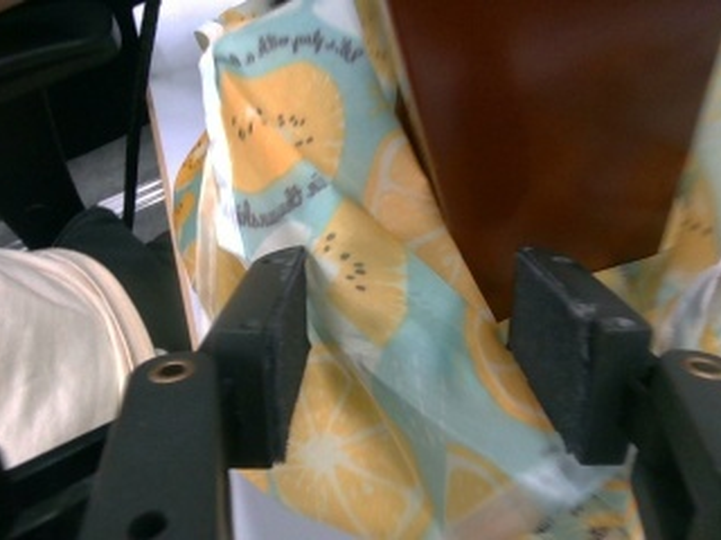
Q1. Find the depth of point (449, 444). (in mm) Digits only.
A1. 95

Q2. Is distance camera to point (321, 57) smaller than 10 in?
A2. Yes.

